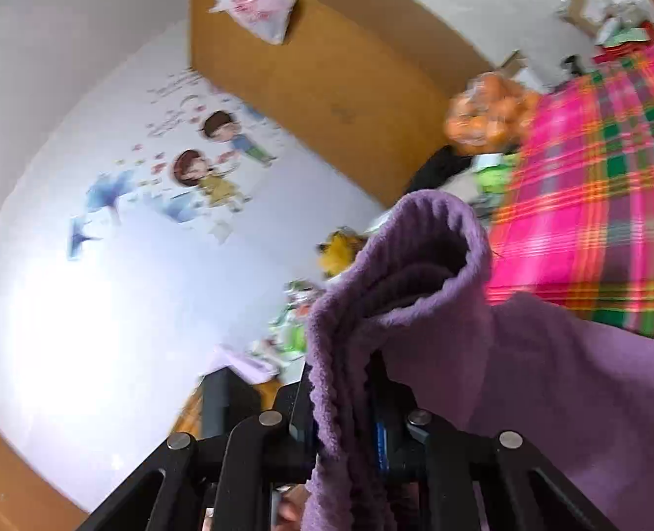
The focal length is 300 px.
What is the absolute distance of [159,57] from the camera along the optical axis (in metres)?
1.350

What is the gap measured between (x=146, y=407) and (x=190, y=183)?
112.2cm

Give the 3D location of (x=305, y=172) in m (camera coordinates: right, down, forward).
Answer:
(-0.118, -0.500, 1.565)

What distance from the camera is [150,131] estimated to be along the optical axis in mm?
1323

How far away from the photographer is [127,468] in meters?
1.035

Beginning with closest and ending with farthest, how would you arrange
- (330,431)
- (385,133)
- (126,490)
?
(126,490) < (330,431) < (385,133)

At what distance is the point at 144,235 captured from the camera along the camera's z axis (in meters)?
1.272

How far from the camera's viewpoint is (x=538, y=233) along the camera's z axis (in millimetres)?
279

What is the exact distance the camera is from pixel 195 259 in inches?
52.89

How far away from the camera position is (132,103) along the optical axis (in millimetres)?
1287

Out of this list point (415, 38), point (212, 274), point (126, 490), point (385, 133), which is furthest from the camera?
point (212, 274)

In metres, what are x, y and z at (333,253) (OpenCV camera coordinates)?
(0.028, -0.051, 1.275)

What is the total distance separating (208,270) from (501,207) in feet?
4.194

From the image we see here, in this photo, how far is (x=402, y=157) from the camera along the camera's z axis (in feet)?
4.017

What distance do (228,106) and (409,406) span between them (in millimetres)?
1786

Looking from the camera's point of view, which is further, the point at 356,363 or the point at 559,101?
the point at 559,101

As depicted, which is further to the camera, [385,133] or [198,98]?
[198,98]

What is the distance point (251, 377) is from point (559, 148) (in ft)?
4.120

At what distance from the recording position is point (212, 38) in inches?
42.29

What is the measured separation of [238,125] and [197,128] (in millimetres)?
232

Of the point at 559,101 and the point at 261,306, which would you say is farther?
the point at 261,306

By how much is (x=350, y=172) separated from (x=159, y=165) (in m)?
1.022

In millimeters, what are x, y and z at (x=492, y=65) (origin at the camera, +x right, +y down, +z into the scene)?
(769, -979, 1040)
